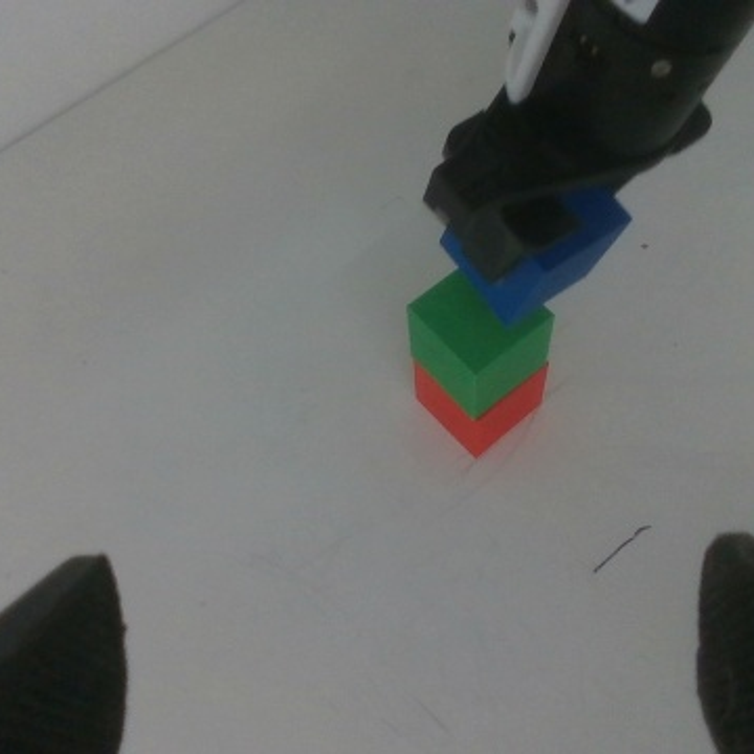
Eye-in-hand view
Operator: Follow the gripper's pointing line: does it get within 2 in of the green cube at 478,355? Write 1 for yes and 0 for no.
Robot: 0
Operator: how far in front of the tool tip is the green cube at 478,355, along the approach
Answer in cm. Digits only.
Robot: 29.6
